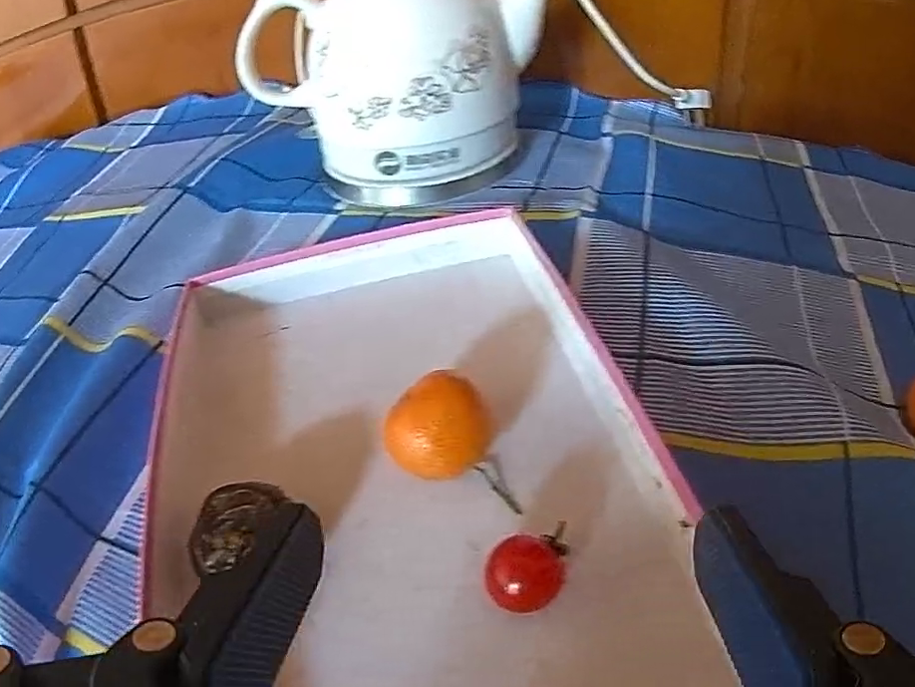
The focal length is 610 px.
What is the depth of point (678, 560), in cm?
20.2
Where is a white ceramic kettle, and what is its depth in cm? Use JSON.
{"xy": [414, 54], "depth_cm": 34.2}
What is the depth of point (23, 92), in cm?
62.4
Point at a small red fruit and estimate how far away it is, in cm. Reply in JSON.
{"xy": [524, 572], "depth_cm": 18.0}
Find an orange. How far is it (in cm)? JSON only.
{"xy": [437, 428], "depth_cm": 21.4}
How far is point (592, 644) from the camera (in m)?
0.18
